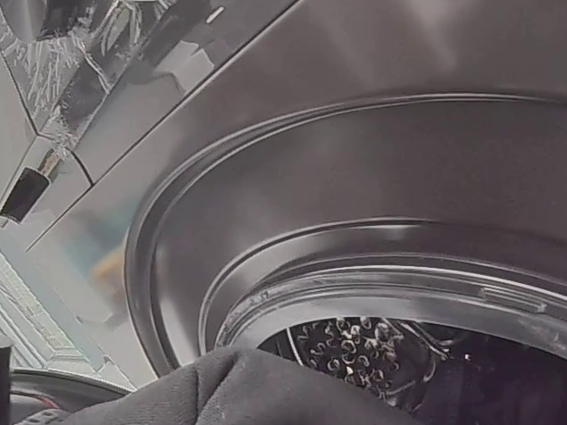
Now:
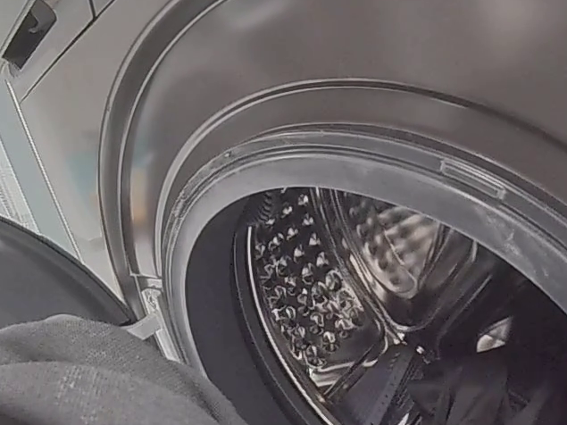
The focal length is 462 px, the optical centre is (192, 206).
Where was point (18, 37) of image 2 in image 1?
[13, 196]
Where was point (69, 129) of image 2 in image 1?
[86, 275]
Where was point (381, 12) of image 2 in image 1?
[388, 165]
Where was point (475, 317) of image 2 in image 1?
hidden
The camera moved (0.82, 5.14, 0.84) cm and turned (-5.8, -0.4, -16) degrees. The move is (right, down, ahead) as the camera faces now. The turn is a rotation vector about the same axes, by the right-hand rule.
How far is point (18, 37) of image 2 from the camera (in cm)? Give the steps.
In image 1: (13, 196)
Lens distortion: too large to triangulate
Depth by eye ≈ 32.5 cm
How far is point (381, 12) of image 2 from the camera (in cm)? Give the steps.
In image 1: (388, 165)
Lens distortion: too large to triangulate
Depth by eye ≈ 13.2 cm
